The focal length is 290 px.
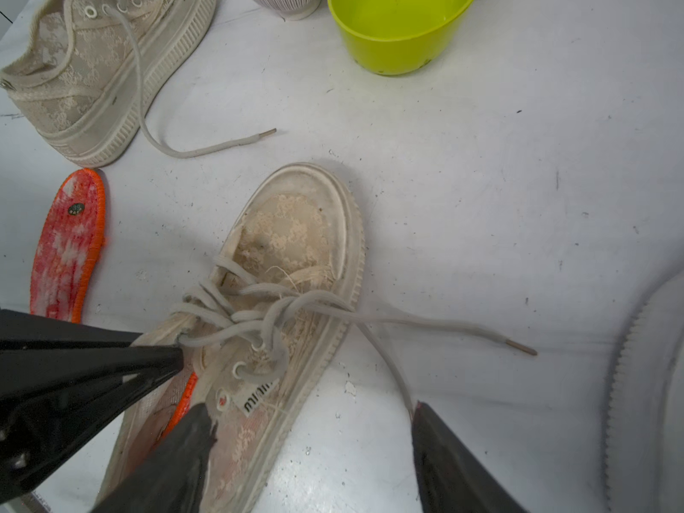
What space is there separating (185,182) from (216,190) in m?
0.04

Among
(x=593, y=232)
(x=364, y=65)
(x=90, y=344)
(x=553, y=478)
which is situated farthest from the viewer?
(x=364, y=65)

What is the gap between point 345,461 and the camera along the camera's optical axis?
0.19 m

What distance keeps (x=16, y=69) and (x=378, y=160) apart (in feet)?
1.08

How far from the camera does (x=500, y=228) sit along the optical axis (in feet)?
0.72

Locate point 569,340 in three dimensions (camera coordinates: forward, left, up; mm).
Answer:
(197, -140, -49)

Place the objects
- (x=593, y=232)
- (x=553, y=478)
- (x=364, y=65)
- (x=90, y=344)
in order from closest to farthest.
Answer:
(x=90, y=344) < (x=553, y=478) < (x=593, y=232) < (x=364, y=65)

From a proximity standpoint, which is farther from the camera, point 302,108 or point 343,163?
point 302,108

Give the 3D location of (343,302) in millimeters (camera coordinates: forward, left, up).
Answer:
(175, 0, -26)

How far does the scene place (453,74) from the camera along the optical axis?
0.857 ft

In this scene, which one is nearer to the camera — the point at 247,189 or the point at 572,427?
the point at 572,427

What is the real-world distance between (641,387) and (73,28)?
1.531ft

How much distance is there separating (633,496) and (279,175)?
0.833ft

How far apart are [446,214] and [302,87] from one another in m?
0.18

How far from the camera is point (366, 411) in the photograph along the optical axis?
0.638 ft

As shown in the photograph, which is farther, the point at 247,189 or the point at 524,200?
the point at 247,189

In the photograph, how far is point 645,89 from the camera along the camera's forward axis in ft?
0.79

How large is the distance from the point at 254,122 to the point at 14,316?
0.740 feet

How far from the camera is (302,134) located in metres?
0.26

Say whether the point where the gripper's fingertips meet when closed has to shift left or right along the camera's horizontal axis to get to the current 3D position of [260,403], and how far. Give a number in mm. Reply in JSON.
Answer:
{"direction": "left", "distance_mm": 35}

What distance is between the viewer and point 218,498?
0.474ft

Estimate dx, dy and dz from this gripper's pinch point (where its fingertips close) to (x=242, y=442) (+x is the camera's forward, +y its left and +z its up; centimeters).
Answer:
(5.5, 4.4, -4.3)

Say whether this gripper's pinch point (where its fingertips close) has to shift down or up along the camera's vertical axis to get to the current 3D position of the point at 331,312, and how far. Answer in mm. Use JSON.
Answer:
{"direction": "up", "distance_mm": 20}

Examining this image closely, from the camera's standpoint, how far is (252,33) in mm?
307

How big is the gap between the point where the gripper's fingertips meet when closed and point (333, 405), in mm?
111

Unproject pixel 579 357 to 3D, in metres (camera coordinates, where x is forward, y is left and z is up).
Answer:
(0.194, -0.144, -0.057)

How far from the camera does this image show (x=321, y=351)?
17.3cm
